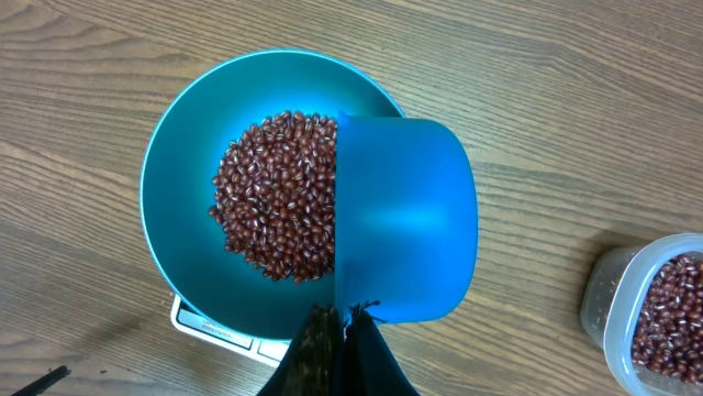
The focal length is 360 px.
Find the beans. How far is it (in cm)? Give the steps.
Position in the image: (275, 198)
Opposite edges: (270, 277), (274, 116)
Size in the image = sqrt((274 - 270)^2 + (277 - 116)^2) = 161 px
Real size ≈ 11.5 cm
Distance = focal length * real size / size in the image = 360 * 11.5 / 161 = 25.7 cm
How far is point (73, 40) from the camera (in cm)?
31.0
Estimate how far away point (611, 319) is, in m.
0.233
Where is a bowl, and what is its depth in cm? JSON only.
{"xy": [176, 165], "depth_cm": 22.6}
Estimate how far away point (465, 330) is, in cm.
30.2
